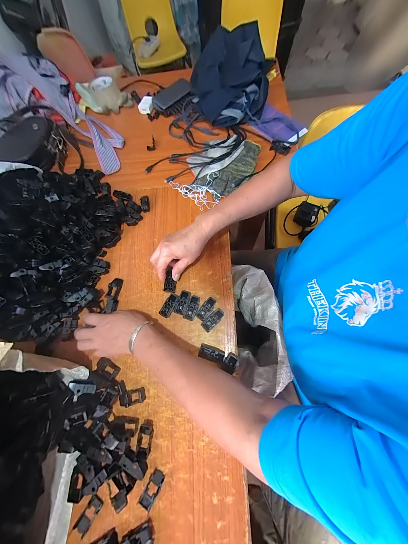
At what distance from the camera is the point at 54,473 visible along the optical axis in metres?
0.321

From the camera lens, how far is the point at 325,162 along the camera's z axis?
0.842ft

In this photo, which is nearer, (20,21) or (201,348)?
(201,348)

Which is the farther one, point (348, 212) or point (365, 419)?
point (348, 212)

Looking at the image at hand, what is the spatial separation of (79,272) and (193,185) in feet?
1.127

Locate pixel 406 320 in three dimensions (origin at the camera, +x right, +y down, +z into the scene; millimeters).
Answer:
(188, 45, 167)

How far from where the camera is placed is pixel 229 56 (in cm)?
53.8

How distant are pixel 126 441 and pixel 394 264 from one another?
47.4cm

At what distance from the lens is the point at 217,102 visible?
0.491 meters

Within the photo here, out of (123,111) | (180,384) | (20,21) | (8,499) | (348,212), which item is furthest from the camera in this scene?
(20,21)

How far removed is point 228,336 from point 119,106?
0.780 metres

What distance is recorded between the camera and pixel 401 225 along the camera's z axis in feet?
0.606

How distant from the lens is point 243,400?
24.3 centimetres

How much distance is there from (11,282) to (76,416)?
0.978 feet

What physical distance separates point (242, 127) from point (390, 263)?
54.1 cm

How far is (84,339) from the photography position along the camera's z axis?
336 millimetres

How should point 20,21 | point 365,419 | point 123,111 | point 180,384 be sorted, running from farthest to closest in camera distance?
point 20,21 → point 123,111 → point 180,384 → point 365,419

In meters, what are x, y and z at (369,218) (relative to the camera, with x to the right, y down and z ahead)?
(0.194, -0.063, 0.211)

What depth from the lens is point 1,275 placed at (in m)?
0.374

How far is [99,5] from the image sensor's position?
1.352 m

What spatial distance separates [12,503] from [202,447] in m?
0.323

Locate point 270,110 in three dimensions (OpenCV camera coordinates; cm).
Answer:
(19.8, -48.4, 54.0)

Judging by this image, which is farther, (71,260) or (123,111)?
(123,111)
